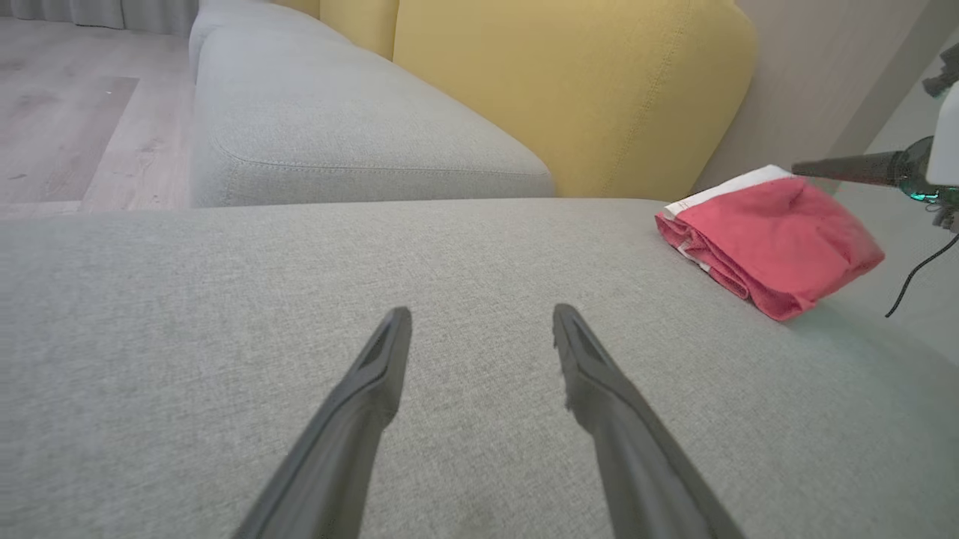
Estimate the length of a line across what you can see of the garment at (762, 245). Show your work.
Physical size ≈ 12.5 cm
Edges: (728, 290), (811, 184)
Size in pixels = sqrt((811 - 728)^2 + (290 - 184)^2) = 135 px
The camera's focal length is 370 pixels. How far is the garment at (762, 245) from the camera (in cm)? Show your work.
Distance = focal length * physical size / size in pixels = 370 * 12.5 / 135 = 34.3 cm
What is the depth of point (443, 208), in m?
0.344
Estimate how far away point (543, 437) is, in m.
0.155
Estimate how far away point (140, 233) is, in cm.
21.4
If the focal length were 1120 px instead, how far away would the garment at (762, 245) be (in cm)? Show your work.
Distance = focal length * physical size / size in pixels = 1120 * 12.5 / 135 = 103.7 cm
